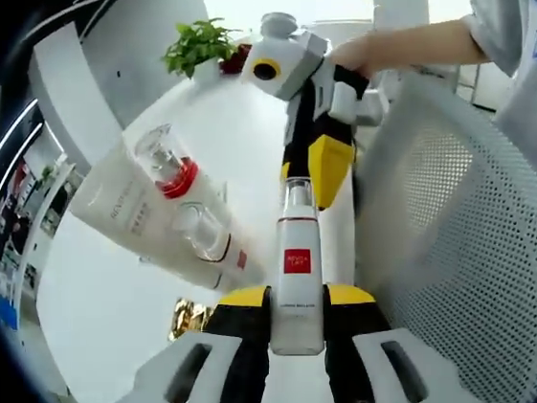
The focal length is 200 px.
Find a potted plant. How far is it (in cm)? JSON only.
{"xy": [203, 44], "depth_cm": 62.5}
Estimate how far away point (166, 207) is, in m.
0.129
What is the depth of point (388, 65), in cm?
17.6
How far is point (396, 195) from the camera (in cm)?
20.3
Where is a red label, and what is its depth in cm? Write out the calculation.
Location: (296, 257)
Opposite edges: (284, 261), (310, 261)
Span in the image = 310 - 284 = 26 px
Real span ≈ 1.5 cm
Depth = focal length · real span / span in the image = 200 · 1.5 / 26 = 11.5 cm
